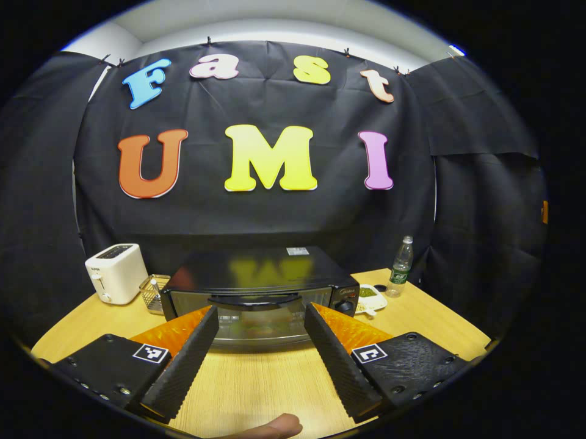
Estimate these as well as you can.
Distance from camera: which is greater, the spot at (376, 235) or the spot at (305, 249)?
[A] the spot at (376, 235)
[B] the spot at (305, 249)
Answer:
[A] the spot at (376, 235)
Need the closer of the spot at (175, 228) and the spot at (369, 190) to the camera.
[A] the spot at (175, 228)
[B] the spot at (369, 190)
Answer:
[A] the spot at (175, 228)
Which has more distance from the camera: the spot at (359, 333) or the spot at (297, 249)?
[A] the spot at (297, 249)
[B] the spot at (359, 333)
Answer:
[A] the spot at (297, 249)
